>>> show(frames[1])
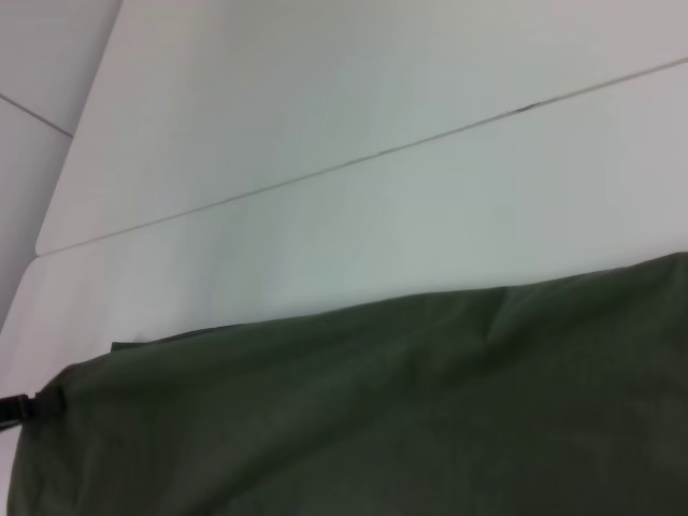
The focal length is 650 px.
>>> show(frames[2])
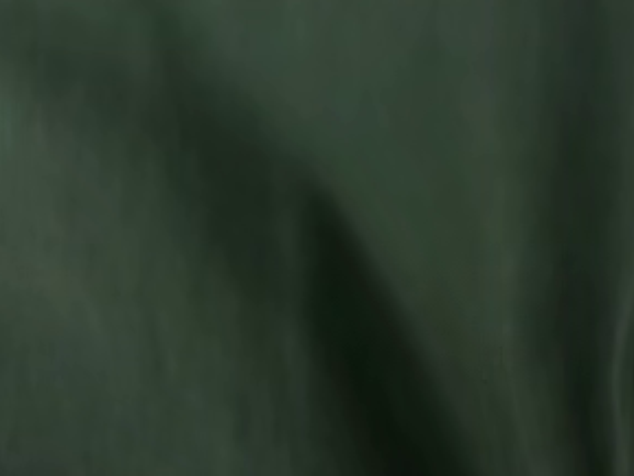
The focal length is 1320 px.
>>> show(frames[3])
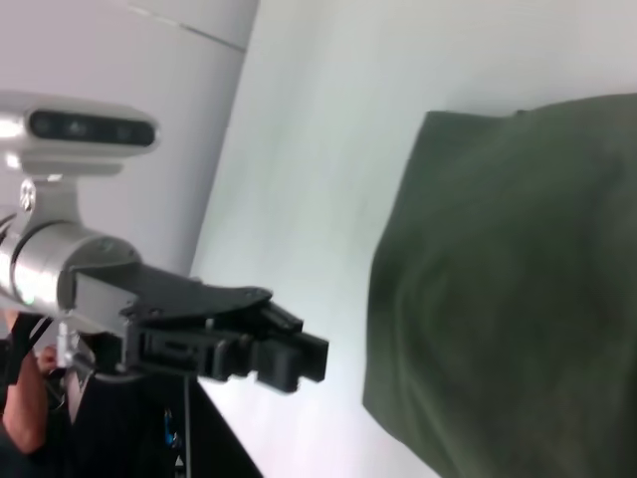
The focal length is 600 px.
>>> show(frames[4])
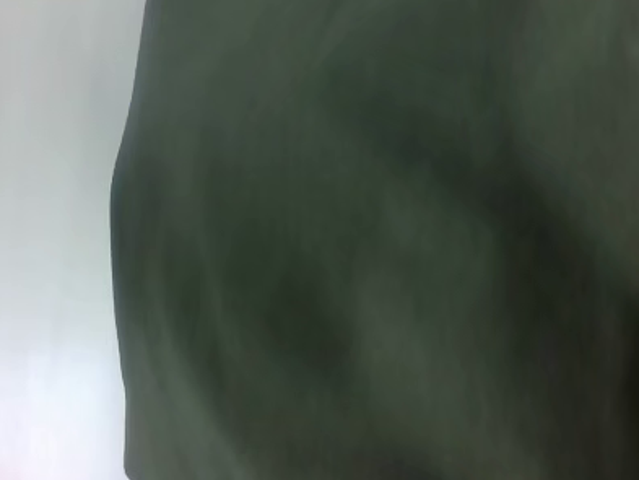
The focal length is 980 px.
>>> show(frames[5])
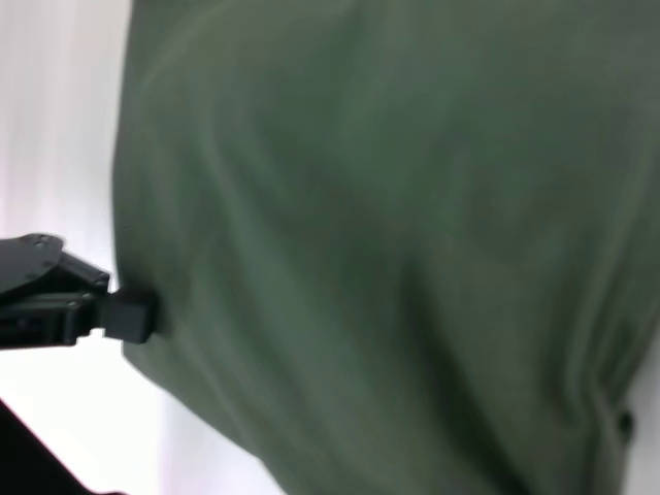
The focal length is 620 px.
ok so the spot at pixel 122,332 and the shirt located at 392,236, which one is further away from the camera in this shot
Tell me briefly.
The spot at pixel 122,332 is deeper.
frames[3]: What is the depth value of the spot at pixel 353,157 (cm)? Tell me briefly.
Depth: 51.8 cm.
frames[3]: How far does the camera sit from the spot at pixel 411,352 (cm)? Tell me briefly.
Around 36.8 cm.
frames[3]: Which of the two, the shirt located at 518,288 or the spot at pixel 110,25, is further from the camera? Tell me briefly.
My answer is the spot at pixel 110,25.
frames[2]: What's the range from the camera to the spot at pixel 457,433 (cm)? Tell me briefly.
23.4 cm or so.
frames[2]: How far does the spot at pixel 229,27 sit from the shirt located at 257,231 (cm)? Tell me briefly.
About 4.0 cm, straight-line.
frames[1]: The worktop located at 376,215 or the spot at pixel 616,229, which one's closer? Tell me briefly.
The spot at pixel 616,229 is the nearer one.
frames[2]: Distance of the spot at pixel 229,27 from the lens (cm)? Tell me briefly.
Estimated at 25.2 cm.
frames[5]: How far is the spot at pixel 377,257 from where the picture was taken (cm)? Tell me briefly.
23.9 cm.
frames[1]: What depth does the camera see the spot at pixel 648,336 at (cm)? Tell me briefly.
It's 29.6 cm away.
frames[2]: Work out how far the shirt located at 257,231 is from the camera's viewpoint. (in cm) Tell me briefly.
Around 24.8 cm.
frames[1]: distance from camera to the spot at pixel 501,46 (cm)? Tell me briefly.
45.2 cm, roughly.
